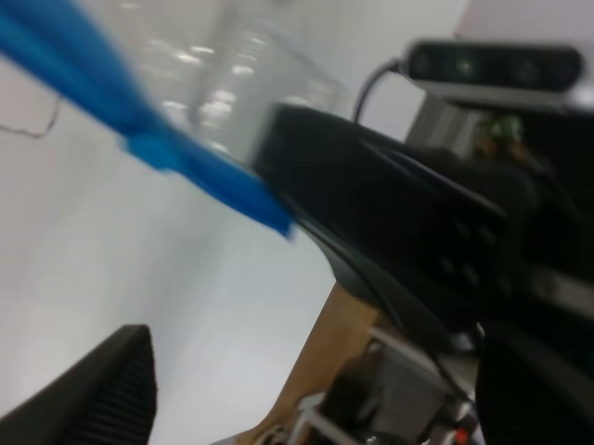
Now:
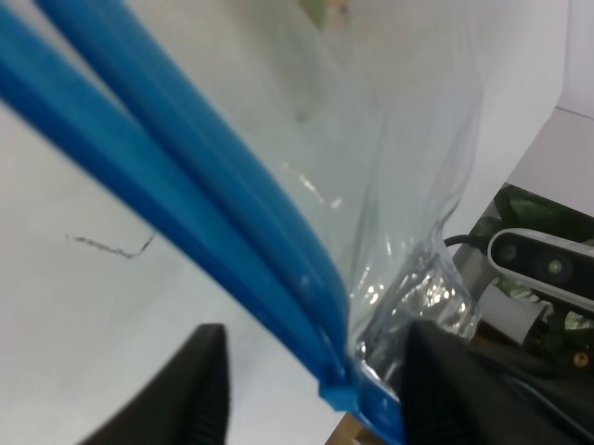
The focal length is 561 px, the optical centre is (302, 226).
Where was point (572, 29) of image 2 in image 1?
out of view
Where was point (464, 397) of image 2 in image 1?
on the gripper
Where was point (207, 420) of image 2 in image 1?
on the gripper
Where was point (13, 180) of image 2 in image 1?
out of view
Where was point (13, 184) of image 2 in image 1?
out of view
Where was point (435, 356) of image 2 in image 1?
on the gripper
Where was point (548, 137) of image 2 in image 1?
out of view
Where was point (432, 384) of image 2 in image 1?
on the gripper
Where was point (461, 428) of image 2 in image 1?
on the gripper
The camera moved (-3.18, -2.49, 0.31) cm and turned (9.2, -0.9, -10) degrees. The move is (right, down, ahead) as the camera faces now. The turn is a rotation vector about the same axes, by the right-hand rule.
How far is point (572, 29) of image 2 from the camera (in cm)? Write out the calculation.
In image 1: out of view, so can't triangulate
Estimated depth ~ 59.6 cm
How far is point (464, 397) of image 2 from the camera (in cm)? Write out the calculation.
In image 1: it moves with the camera, so can't triangulate
Estimated depth ~ 10.0 cm
